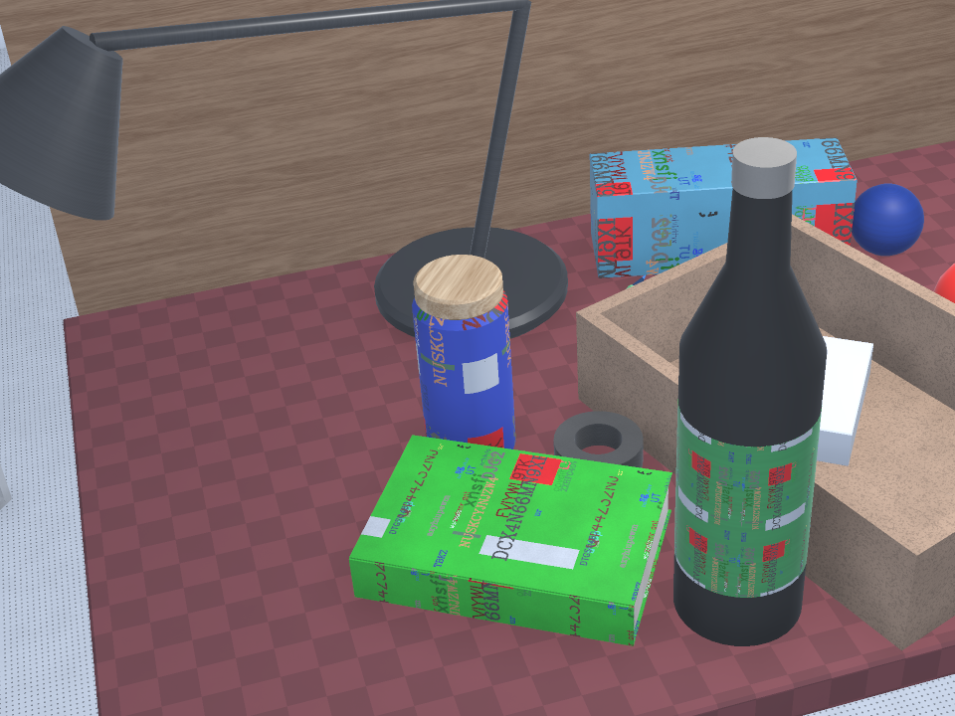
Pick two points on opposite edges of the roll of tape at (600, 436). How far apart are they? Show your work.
Actual size ≈ 5.8 cm
Opposite edges: (556, 430), (641, 442)
Size in pixels = √((641 - 556)² + (442 - 430)²) = 86 px
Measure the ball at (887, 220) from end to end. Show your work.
Actual size ≈ 5.5 cm
Opposite edges: (887, 184), (887, 255)
Size in pixels = 255 - 184 = 71 px
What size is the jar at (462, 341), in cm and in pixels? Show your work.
Actual size ≈ 12.3 cm
Opposite edges: (457, 254), (468, 441)
Size in pixels = √((468 - 457)² + (441 - 254)²) = 187 px
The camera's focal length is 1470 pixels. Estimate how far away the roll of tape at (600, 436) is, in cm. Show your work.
Depth = focal length × actual size / size in pixels = 1470 × 5.8 / 86 = 99.1 cm
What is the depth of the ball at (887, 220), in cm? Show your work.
Depth = focal length × actual size / size in pixels = 1470 × 5.5 / 71 = 113.9 cm
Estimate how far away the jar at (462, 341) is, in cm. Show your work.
Depth = focal length × actual size / size in pixels = 1470 × 12.3 / 187 = 96.7 cm
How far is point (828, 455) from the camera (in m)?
0.962
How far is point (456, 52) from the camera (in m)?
1.435
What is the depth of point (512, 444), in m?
0.989
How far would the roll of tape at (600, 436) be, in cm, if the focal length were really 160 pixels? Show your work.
Depth = focal length × actual size / size in pixels = 160 × 5.8 / 86 = 10.8 cm
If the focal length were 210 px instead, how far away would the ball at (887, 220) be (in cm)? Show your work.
Depth = focal length × actual size / size in pixels = 210 × 5.5 / 71 = 16.3 cm
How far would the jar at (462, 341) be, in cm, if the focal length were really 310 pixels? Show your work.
Depth = focal length × actual size / size in pixels = 310 × 12.3 / 187 = 20.4 cm
